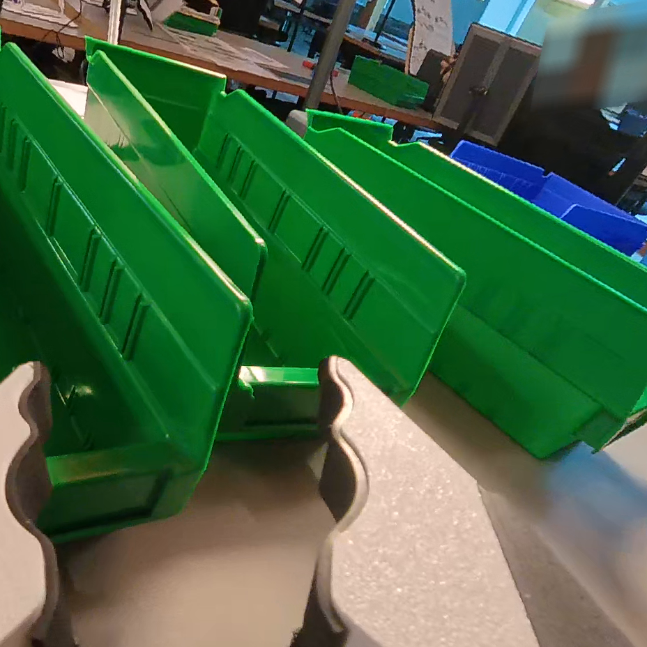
the spot at 606,265-the spot at 183,19 closer to camera: the spot at 606,265
the spot at 621,316 range from camera: 0.344 m
the spot at 175,528 distance to camera: 0.205 m
depth to the spot at 74,326: 0.225 m
more remote of the spot at 612,505 and the spot at 193,201: the spot at 612,505
